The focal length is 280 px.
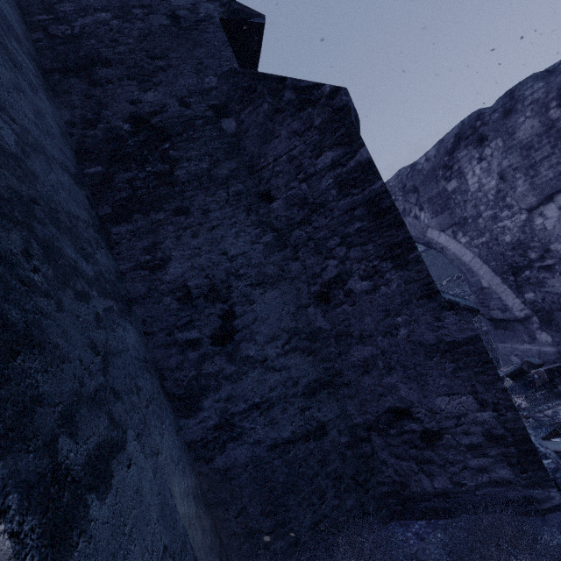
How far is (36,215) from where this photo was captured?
1.80 metres

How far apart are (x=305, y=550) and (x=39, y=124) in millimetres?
5049

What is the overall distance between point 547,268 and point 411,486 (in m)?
3.70

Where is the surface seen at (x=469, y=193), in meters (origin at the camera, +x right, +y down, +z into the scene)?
(3.28, -1.51, 4.87)

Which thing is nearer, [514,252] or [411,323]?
[411,323]

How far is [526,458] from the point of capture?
284cm

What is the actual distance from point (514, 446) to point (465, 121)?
469cm

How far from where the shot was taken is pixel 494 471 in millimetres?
2959

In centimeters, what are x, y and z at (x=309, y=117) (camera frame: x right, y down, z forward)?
(36, -197, 340)

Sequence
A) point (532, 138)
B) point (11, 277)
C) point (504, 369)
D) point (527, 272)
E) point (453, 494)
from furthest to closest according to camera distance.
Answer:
point (504, 369) → point (527, 272) → point (532, 138) → point (453, 494) → point (11, 277)

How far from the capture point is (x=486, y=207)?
4.67 m

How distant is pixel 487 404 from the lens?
2938mm

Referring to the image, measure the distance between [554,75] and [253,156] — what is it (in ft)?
12.6

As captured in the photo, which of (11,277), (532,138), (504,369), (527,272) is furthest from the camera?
(504,369)

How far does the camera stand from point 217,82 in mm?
3900

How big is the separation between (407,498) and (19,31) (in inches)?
273

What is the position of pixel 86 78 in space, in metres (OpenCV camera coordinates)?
(-2.48, -2.58, 3.58)

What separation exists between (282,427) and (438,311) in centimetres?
224

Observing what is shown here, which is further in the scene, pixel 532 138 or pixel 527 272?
pixel 527 272

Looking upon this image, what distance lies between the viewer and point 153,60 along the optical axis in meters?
3.80

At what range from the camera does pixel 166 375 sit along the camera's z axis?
3.21 m

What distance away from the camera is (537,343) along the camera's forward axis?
15.6 ft
